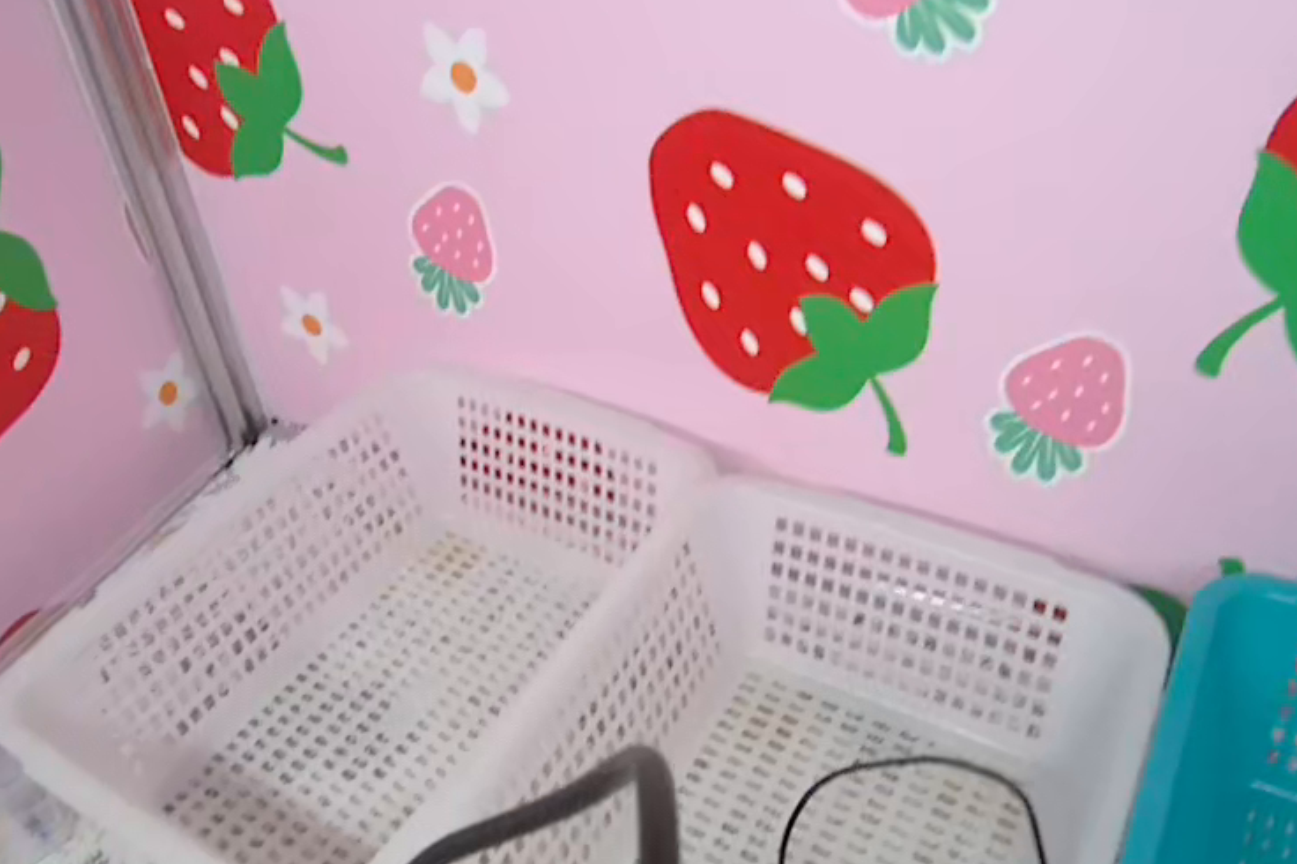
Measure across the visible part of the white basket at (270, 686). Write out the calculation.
Real span ≈ 35.3 cm
Opposite edges: (125, 840), (602, 409)
Span in the image = sqrt((602 - 125)^2 + (840 - 409)^2) = 643 px
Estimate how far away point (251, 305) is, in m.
0.932
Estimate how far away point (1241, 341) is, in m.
0.588
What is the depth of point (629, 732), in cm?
62.8
